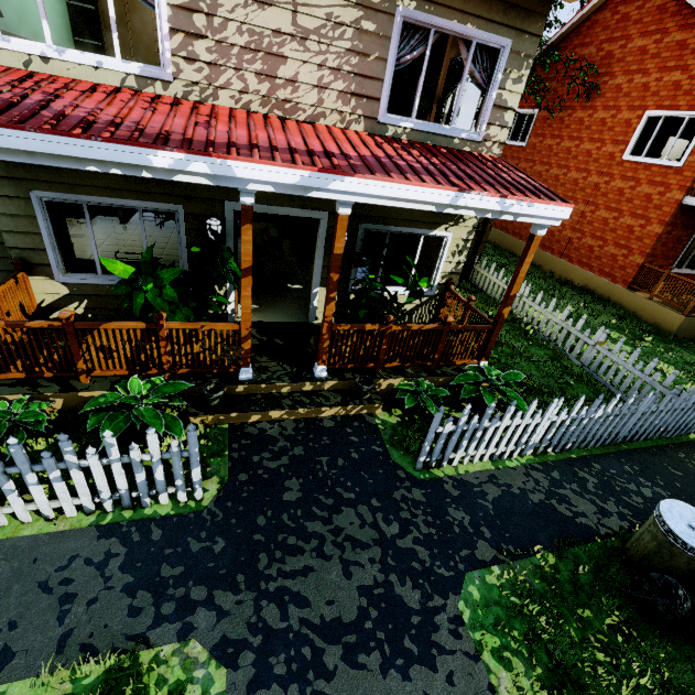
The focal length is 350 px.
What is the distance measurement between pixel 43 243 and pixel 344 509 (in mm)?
5962

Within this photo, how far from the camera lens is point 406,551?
4100 millimetres

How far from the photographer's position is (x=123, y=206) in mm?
5442

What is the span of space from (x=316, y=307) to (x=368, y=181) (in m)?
3.36

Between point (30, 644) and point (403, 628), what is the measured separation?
3.25 metres

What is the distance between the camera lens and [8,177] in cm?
488

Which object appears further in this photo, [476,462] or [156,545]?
[476,462]

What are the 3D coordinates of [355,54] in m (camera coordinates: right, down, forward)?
(0.11, -4.28, 5.16)

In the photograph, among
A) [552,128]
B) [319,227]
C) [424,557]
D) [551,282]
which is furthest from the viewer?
[552,128]

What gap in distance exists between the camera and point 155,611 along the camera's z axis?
10.7 feet

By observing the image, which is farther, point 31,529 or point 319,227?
point 319,227

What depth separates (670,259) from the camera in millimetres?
11913

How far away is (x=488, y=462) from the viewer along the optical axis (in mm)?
5502

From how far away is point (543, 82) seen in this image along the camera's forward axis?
13866 mm

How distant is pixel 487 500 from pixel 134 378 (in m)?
5.12

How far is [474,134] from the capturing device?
20.4ft

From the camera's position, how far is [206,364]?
567cm

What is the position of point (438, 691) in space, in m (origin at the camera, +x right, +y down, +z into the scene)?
(0.81, 3.04, 3.12)

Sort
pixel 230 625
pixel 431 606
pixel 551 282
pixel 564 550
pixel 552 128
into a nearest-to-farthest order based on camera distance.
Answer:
pixel 230 625, pixel 431 606, pixel 564 550, pixel 551 282, pixel 552 128

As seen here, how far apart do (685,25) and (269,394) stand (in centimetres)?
1596

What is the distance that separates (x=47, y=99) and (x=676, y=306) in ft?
49.5

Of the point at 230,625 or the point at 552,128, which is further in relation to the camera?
the point at 552,128

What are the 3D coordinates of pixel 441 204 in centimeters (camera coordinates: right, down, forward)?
(124, -190, 469)
